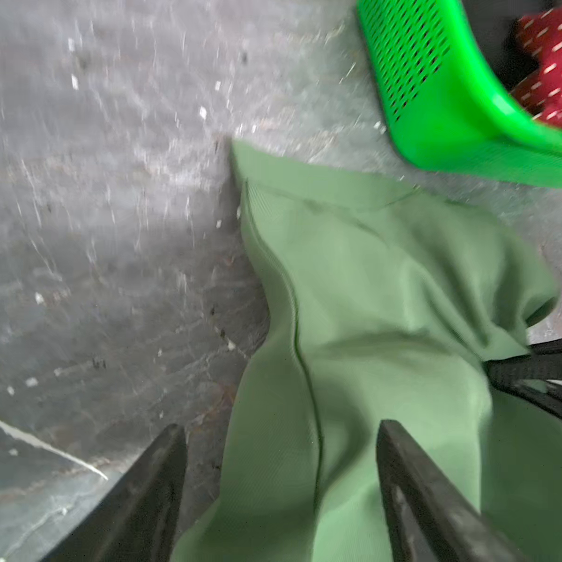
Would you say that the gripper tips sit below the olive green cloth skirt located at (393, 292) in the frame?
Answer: Yes
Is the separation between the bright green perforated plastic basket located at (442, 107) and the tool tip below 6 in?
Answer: No
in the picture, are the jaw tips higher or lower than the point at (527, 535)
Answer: Higher
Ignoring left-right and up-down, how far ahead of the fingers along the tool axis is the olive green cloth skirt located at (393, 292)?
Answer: 10.9 cm
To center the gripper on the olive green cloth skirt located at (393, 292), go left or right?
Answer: Right
